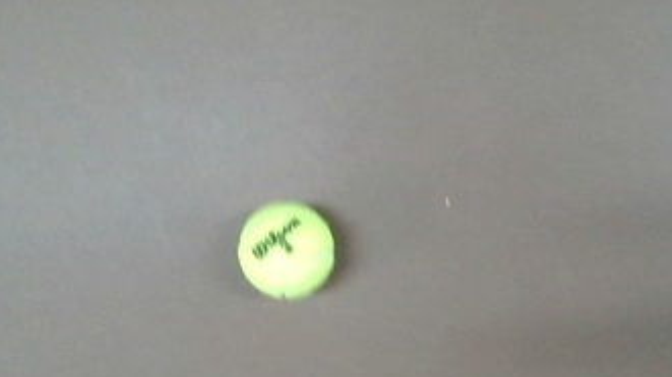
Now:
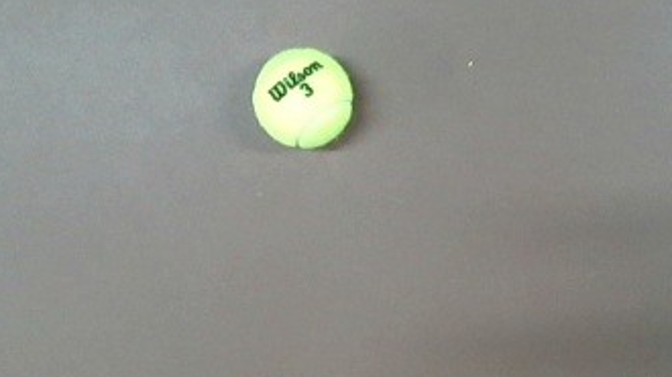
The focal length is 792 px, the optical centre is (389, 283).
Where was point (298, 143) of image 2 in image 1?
[283, 294]
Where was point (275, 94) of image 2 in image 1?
[258, 253]
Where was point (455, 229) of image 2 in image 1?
[444, 360]
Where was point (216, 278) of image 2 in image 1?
out of view
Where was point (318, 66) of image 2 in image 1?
[297, 223]
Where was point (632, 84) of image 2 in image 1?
[607, 210]
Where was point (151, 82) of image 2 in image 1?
[143, 238]
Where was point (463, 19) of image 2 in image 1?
[437, 160]
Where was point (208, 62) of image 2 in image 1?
[196, 216]
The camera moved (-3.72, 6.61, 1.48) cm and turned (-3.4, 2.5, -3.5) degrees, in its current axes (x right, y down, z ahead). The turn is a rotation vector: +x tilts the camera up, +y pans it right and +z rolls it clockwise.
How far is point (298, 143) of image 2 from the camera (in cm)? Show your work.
Match in image 1: (283, 294)
Lens distortion: small
With the camera's turn undone = (283, 294) rotated by (3.4, -2.5, 3.5) degrees = (248, 239)
Disparity in y = 239 - 143 = 96 px
Pixels from centre = 239 - 283 = -44 px
Depth = (focal length · move down - pixels from centre · move ahead) / disparity = (792 · 6.61 - (-44) · 1.48) / 96 = (5235.12 - (-65.12)) / 96 = 5300.24 / 96 = 55.2 cm
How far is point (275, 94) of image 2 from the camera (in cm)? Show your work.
Match in image 1: (258, 253)
Lens distortion: small
With the camera's turn undone = (258, 253) rotated by (3.4, -2.5, 3.5) degrees = (225, 196)
Disparity in y = 196 - 94 = 102 px
Pixels from centre = 196 - 283 = -87 px
Depth = (focal length · move down - pixels from centre · move ahead) / disparity = (792 · 6.61 - (-87) · 1.48) / 102 = (5235.12 - (-128.76)) / 102 = 5363.88 / 102 = 52.6 cm
